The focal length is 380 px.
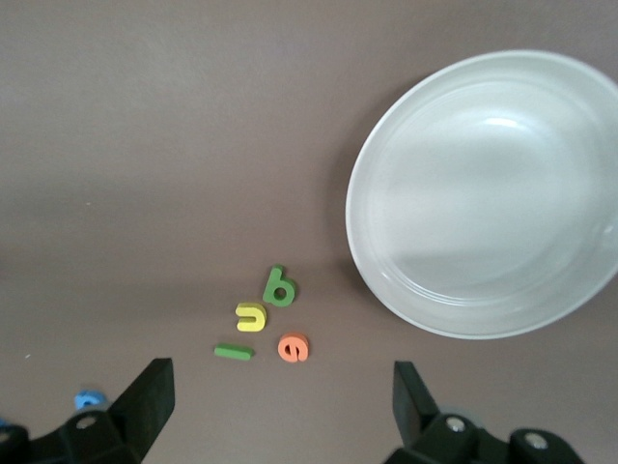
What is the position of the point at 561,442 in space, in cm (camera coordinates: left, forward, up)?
(-6.5, 9.6, -5.4)

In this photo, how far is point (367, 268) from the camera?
0.883 ft

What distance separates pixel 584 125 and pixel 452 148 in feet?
0.274

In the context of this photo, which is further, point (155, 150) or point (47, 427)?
point (47, 427)

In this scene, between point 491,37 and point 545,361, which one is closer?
point 491,37

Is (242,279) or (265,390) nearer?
(242,279)

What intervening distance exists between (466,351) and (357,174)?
18.4 centimetres

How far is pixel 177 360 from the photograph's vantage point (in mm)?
339

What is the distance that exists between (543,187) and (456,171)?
0.063 m

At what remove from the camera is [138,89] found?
0.266m

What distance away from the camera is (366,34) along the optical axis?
244mm

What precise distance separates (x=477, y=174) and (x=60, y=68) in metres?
0.307

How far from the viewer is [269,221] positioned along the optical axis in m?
0.290

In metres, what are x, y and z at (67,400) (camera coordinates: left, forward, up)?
(0.241, 0.364, -0.165)

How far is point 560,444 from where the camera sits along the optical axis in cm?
9.5

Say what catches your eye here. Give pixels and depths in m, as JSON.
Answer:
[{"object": "plate", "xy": [484, 193], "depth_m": 0.267}]

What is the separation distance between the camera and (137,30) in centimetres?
25.4

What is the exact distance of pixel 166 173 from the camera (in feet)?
0.932
